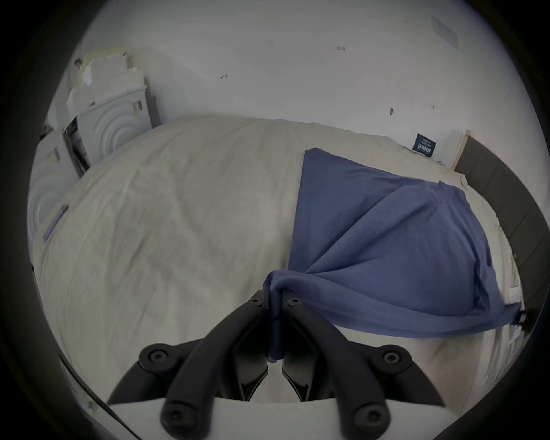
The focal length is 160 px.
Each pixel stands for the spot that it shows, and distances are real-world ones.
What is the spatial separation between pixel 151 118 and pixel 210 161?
1.07 metres

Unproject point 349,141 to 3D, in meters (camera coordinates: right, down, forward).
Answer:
(0.290, -0.313, 0.550)

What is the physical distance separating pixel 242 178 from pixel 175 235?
169 mm

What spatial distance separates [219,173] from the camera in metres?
0.33

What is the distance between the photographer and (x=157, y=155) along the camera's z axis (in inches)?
16.02

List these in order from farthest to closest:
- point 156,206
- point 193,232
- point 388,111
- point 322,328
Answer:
point 388,111, point 156,206, point 193,232, point 322,328

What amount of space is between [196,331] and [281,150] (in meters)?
0.43

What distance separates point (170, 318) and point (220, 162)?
33.4cm

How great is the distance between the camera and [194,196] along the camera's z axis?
0.27 m

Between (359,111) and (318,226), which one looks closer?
(318,226)

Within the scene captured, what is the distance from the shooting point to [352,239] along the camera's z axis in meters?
0.20

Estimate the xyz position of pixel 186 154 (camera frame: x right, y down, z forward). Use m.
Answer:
(-0.256, -0.192, 0.398)

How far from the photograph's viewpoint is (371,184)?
0.958 feet

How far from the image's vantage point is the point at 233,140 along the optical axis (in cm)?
46.8

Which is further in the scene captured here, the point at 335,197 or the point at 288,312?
the point at 335,197

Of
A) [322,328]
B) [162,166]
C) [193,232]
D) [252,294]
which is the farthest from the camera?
[162,166]

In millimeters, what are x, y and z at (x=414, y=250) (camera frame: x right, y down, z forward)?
(218, 46, 190)

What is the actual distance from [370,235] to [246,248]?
6.78 inches

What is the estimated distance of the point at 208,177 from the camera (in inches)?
12.48

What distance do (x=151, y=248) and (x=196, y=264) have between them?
86 mm

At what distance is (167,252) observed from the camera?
0.19 meters

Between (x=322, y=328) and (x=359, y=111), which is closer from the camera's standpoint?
(x=322, y=328)

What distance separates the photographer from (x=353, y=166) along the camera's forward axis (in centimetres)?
34.7
